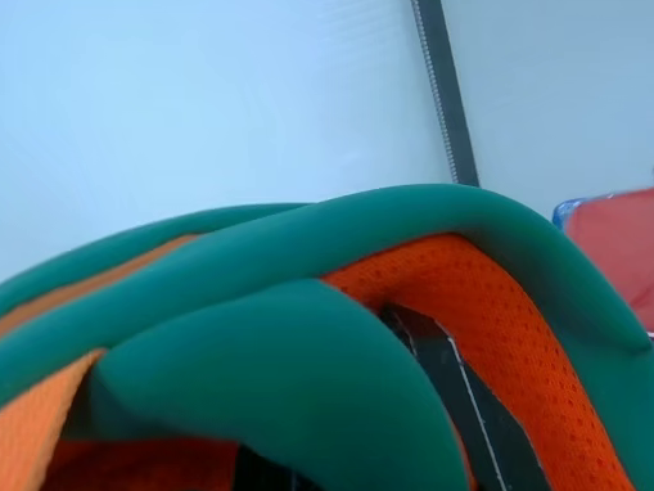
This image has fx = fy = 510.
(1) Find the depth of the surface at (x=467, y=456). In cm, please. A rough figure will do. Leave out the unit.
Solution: 6
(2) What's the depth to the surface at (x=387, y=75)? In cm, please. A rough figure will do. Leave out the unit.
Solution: 81
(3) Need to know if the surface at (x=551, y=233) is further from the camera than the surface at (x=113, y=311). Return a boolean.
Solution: True
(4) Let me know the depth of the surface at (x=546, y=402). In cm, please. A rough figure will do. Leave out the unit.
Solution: 9
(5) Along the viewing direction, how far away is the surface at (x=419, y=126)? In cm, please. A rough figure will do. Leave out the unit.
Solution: 83
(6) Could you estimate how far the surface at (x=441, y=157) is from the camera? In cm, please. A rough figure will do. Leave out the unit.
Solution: 84
